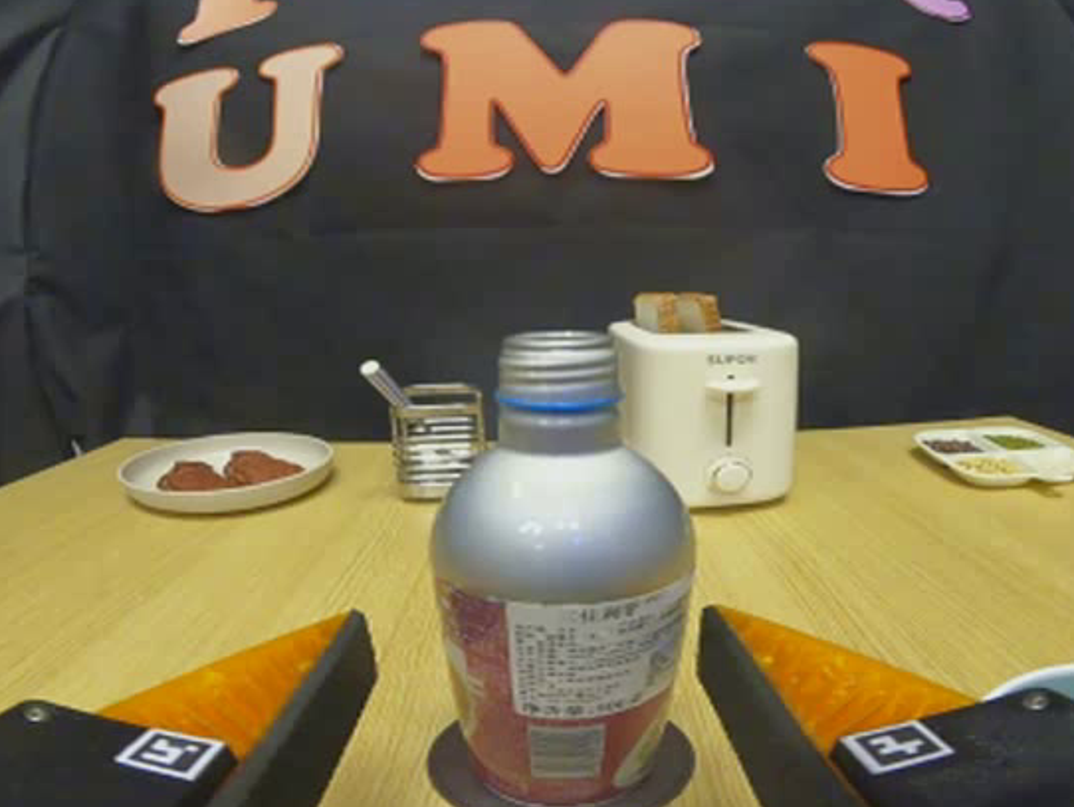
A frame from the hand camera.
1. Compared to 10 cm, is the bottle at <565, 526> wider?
no
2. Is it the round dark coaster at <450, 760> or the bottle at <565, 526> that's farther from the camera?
It's the round dark coaster.
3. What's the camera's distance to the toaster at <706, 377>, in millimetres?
Depth: 475 mm.
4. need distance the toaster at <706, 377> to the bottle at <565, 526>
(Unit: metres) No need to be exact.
My estimate is 0.35 m.
